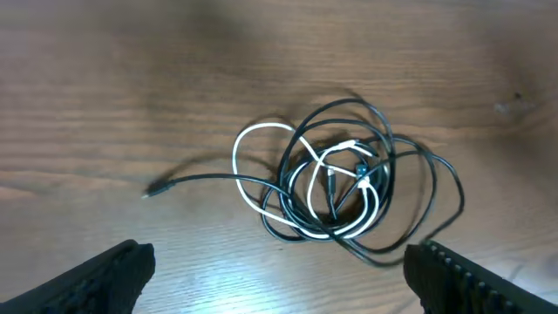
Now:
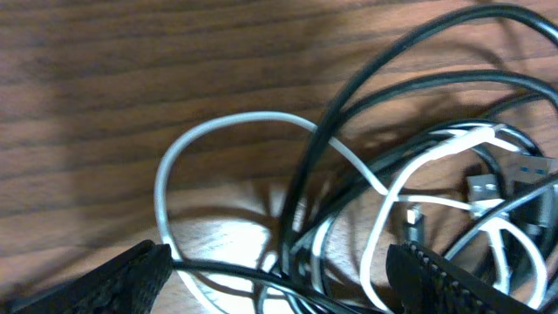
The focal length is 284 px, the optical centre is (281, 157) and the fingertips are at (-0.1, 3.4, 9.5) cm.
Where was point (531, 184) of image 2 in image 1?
[374, 166]
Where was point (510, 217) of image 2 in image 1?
[369, 181]
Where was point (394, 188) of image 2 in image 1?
[321, 158]
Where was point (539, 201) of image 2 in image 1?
[380, 174]
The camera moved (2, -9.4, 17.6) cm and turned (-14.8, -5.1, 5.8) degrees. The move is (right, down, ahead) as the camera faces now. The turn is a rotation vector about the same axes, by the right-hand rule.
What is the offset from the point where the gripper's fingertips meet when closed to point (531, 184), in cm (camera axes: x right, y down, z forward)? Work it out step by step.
Same point in image 1: (374, 166)
Lens distortion: small
Corrected for the turn = (374, 166) rotated by (14.8, 5.1, -5.8) degrees = (403, 79)
Disparity in x = 403 − 531 = -128 px
Pixels from centre = 403 − 281 = 122 px
Depth = (focal length × move right − pixels from centre × move ahead) / disparity = (284 × 2 − 122 × 17.6) / (-128) = (568 − 2147.2) / (-128) = -1579.2 / (-128) = 12.3 cm
Right of the camera ≈ 11.0 cm
Down from the camera ≈ 1.2 cm
From the fingertips = (right, down, depth) − fingertips = (11.0, 1.2, 12.3) − (-0.1, 3.4, 9.5) = (11.1, -2.2, 2.8) cm
If I closed now, would that point be between the fingertips? no
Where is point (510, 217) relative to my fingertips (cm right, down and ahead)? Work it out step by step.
Same point in image 1: (369, 181)
Lens distortion: small
Corrected for the turn = (369, 181) rotated by (14.8, 5.1, -5.8) degrees = (398, 96)
Disparity in y = 96 − 217 = -121 px
Pixels from centre = 96 − 157 = -61 px
Depth = (focal length × move down − pixels from centre × move ahead) / disparity = (284 × (-9.4) − (-61) × 17.6) / (-121) = (-2669.6 − (-1073.6)) / (-121) = -1596 / (-121) = 13.2 cm
Right of the camera ≈ 10.8 cm
Down from the camera ≈ 2.8 cm
From the fingertips = (right, down, depth) − fingertips = (10.8, 2.8, 13.2) − (-0.1, 3.4, 9.5) = (10.9, -0.6, 3.7) cm
If I closed now, would that point be between the fingertips? no
